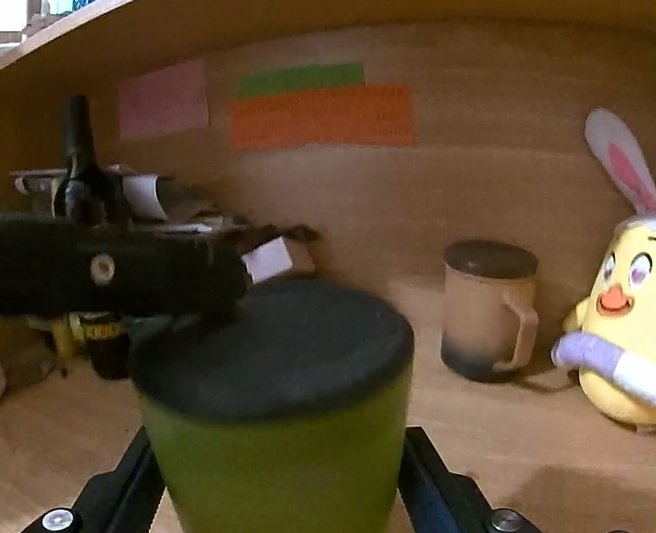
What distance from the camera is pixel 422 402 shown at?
0.358 metres

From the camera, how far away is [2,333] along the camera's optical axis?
43.3 centimetres

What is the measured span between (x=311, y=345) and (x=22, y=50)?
0.398m

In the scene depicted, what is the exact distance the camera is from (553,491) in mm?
242

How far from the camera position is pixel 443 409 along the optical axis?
34.7cm

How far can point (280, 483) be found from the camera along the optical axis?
0.070 metres

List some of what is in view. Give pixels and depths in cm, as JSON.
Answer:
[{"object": "green cup", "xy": [288, 494], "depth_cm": 7.2}]

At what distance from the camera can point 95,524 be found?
64mm

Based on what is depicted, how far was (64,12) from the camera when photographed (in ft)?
0.993

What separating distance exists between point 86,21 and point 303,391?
33.6cm

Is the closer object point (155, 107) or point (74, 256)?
point (74, 256)

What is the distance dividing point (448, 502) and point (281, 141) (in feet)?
1.450

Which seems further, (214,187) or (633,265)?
(214,187)

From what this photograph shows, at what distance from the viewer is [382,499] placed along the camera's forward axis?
8.8 cm

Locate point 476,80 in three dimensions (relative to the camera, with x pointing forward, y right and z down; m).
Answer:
(0.384, 0.150, -0.189)

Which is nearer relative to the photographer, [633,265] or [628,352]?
[628,352]

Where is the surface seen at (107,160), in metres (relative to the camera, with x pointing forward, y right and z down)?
(0.554, -0.313, -0.164)

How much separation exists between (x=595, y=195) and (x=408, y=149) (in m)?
0.201
